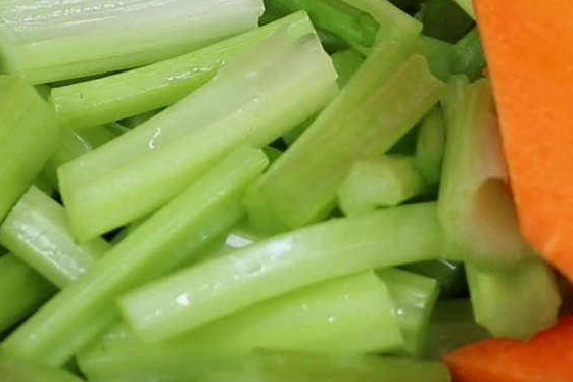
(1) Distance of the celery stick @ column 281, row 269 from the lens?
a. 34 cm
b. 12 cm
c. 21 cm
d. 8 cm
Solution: c. 21 cm
